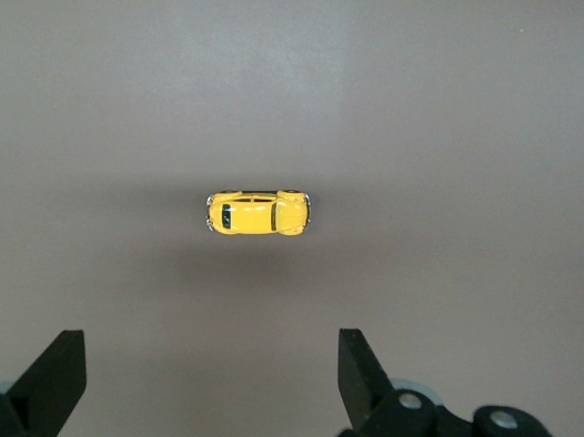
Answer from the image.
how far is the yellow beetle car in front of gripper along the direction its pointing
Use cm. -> Looks like 26.4 centimeters.
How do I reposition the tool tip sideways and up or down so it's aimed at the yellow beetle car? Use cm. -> 0.5 centimeters right and 0.3 centimeters up to line up with the yellow beetle car.
